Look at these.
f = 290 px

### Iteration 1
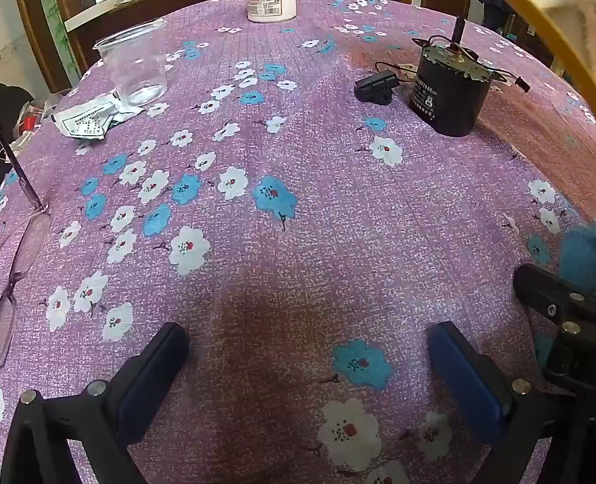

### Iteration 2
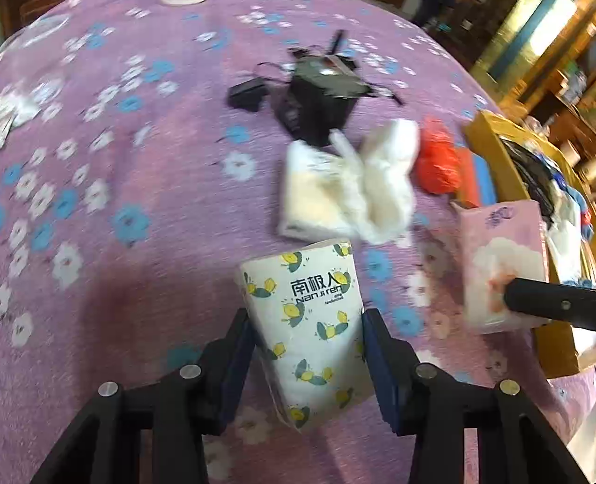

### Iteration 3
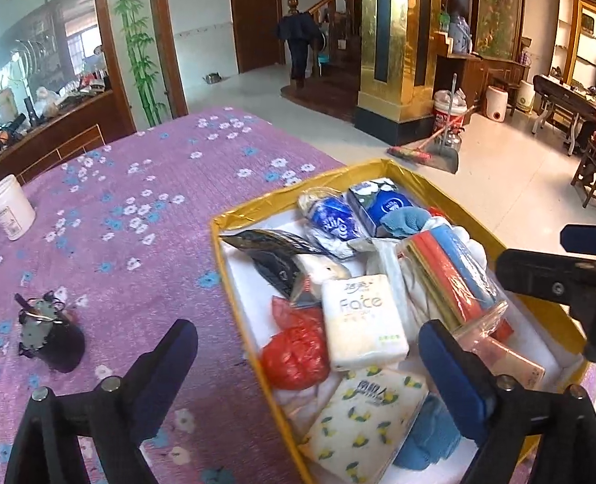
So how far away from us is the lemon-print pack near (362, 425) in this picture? 13.6 cm.
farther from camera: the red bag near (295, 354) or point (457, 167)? Point (457, 167).
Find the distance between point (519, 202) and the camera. 152.3 cm.
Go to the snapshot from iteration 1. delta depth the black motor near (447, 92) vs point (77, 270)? 2.7 cm.
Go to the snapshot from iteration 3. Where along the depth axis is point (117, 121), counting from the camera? 96.2 cm.
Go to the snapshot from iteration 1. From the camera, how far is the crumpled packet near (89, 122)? 19.4 cm.
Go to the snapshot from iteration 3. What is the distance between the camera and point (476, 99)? 251.6 cm.
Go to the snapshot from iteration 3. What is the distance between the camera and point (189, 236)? 33.4 cm.
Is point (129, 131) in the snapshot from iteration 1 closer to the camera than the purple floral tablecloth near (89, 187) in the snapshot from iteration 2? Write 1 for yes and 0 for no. 0
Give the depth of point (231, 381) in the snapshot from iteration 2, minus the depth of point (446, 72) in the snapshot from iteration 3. -175.5 cm.
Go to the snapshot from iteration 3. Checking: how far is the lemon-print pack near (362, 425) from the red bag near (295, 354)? 6.6 cm.
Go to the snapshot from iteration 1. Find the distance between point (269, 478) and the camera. 7.9 cm.
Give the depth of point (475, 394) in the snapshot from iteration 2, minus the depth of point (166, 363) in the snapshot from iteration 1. -2.5 cm.
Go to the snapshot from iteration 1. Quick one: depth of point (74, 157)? 19.5 cm.
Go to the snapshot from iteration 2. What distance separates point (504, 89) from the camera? 147.5 cm.
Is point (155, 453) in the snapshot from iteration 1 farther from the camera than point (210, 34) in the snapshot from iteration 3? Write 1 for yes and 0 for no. 0
